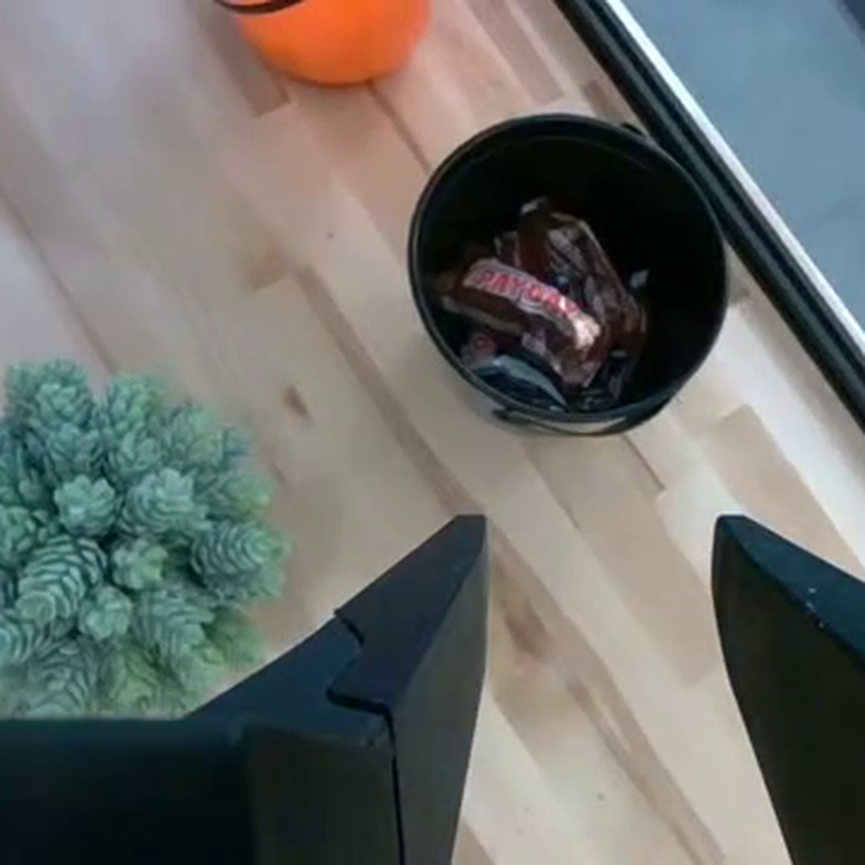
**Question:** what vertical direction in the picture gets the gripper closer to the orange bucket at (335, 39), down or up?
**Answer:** up

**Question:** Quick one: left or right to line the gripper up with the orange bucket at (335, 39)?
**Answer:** left

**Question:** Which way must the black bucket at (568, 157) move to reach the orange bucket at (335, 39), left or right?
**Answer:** left

